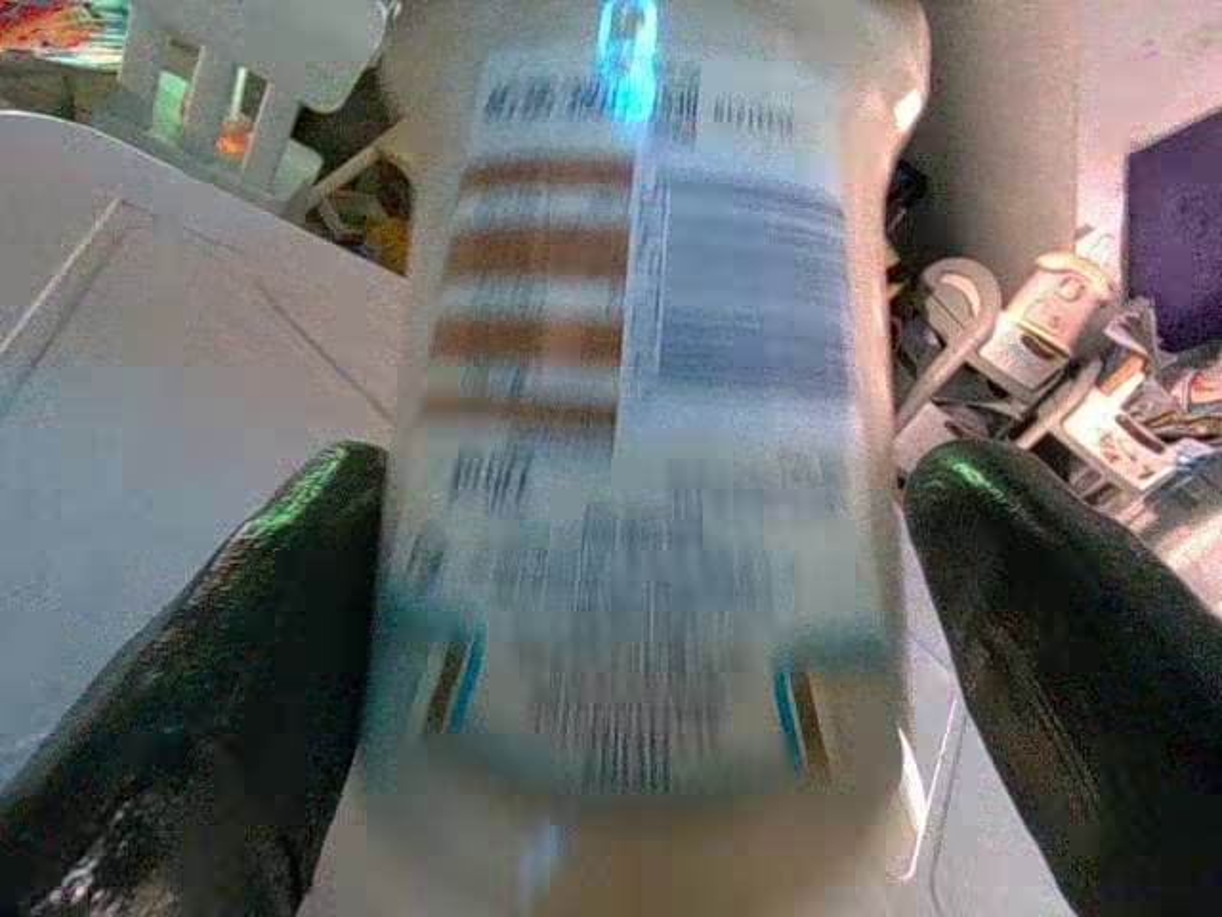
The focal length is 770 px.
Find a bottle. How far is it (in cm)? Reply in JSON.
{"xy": [634, 688], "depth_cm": 6.8}
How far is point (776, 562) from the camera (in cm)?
7.3
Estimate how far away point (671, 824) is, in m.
0.068
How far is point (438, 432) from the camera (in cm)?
7.5
